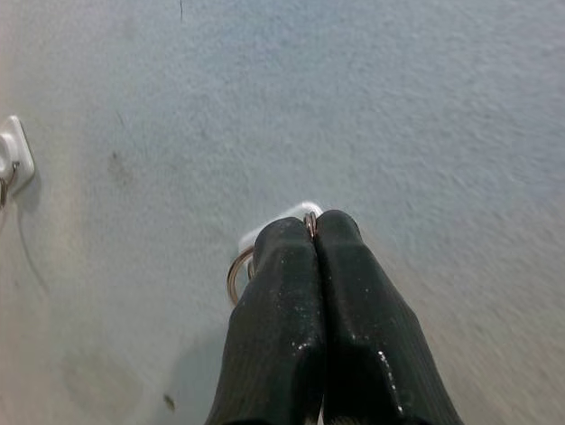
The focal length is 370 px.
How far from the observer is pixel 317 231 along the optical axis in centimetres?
10.1

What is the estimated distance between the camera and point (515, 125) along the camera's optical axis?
100mm

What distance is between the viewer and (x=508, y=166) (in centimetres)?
10.2

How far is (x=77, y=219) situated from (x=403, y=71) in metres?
0.195

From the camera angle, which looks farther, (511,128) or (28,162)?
(28,162)

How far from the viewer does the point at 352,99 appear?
0.122 meters

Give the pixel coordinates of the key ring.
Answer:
(234, 270)

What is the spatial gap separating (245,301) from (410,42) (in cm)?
9.3

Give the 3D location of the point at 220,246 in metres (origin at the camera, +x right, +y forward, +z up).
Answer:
(-0.027, 0.160, -0.014)

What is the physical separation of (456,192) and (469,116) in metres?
0.022

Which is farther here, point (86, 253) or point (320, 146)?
point (86, 253)

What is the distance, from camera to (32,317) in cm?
26.1

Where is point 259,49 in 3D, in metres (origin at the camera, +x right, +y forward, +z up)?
(-0.009, 0.137, 0.061)

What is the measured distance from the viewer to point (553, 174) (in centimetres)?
9.8

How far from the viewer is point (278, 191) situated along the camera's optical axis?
0.141m

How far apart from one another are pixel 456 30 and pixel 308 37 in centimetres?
4.7

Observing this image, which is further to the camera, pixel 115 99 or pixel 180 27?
pixel 115 99

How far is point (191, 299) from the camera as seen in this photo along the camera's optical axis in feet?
0.572
